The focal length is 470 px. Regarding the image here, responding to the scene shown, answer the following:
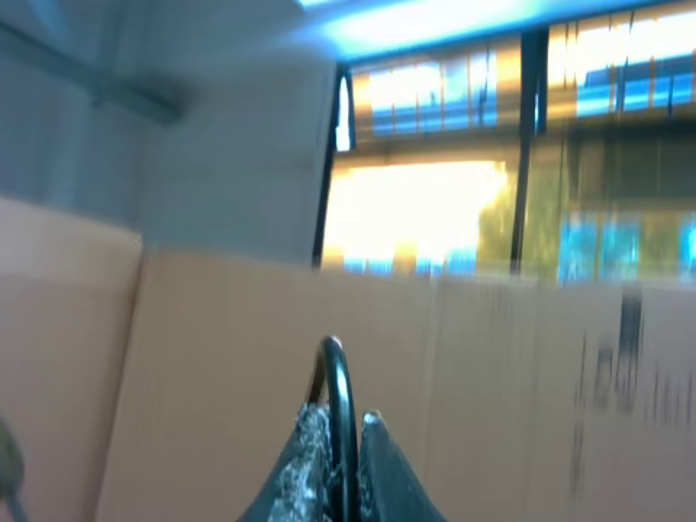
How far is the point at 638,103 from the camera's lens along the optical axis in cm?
243.8

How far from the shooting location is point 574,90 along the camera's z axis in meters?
2.621

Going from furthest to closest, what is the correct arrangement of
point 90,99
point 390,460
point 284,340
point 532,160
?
point 90,99 → point 532,160 → point 284,340 → point 390,460

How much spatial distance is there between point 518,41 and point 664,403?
9.378 feet

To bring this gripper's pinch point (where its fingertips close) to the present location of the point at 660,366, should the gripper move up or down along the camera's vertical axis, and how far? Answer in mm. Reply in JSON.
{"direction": "down", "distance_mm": 80}

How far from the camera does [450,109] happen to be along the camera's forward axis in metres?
2.979

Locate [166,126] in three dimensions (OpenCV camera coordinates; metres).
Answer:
(-1.545, -1.142, 4.009)

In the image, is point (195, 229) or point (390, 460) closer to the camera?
point (390, 460)

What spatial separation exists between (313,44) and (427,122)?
105.0cm

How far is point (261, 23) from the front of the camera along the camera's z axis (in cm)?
341.7

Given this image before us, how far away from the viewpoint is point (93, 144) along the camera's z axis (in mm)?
3883

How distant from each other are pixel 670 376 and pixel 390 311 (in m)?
0.349

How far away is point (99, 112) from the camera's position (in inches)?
154.08

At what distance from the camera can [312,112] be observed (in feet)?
10.776

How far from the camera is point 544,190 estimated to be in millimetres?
2613

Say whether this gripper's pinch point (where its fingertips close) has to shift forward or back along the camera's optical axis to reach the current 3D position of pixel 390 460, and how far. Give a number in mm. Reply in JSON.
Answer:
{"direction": "back", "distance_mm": 25}

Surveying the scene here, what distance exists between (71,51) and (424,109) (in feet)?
9.446

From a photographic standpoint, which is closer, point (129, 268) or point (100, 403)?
point (100, 403)

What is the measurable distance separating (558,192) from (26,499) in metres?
2.580

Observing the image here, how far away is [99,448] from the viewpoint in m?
1.027

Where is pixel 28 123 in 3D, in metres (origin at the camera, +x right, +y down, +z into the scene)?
(-2.423, -1.040, 3.571)

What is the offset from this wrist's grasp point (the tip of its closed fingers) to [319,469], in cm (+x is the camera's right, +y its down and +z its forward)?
(-0.5, -0.4, -2.7)

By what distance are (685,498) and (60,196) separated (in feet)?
13.840

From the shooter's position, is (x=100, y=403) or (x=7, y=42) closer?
(x=100, y=403)

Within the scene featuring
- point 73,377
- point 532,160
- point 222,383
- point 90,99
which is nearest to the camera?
point 222,383

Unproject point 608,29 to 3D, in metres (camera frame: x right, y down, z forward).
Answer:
(1.447, -1.285, 2.559)

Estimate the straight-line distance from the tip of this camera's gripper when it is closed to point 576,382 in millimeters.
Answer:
533
